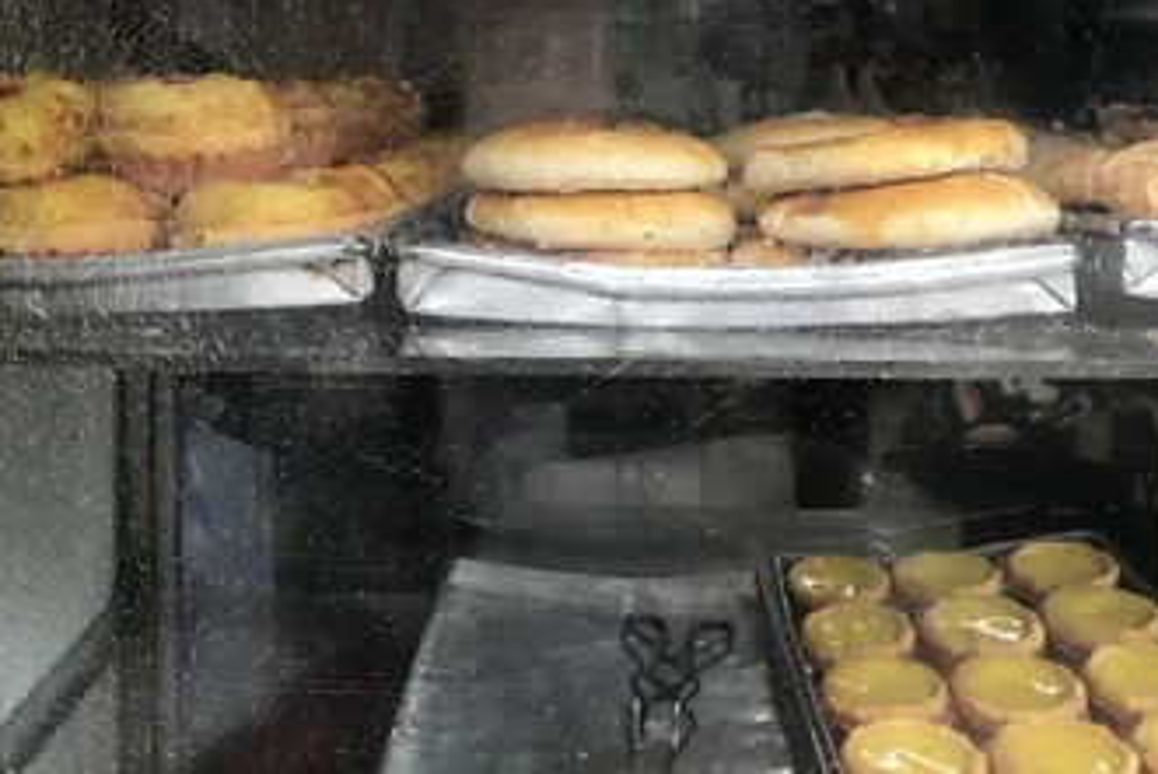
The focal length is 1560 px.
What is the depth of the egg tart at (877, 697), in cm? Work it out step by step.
Edges: (821, 696), (946, 684)
Actual size: about 10.0 cm
Size in the image = sqrt((946 - 821)^2 + (696 - 684)^2) = 126 px
Distance from the camera = focal length * actual size / size in the image = 1560 * 10.0 / 126 = 123.8 cm
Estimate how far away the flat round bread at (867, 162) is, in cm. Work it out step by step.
Edges: (743, 168), (1028, 139)
Actual size: about 19.6 cm
Size in the image = sqrt((1028 - 743)^2 + (168 - 139)^2) = 286 px
Distance from the camera = focal length * actual size / size in the image = 1560 * 19.6 / 286 = 106.9 cm
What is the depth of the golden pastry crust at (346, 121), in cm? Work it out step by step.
Edges: (283, 115), (426, 107)
Actual size: about 9.8 cm
Size in the image = sqrt((426 - 283)^2 + (115 - 107)^2) = 143 px
Distance from the camera = focal length * actual size / size in the image = 1560 * 9.8 / 143 = 106.9 cm
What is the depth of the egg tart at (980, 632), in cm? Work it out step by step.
Edges: (920, 642), (1041, 621)
Actual size: about 10.2 cm
Size in the image = sqrt((1041 - 920)^2 + (642 - 621)^2) = 123 px
Distance from the camera = focal length * actual size / size in the image = 1560 * 10.2 / 123 = 129.4 cm
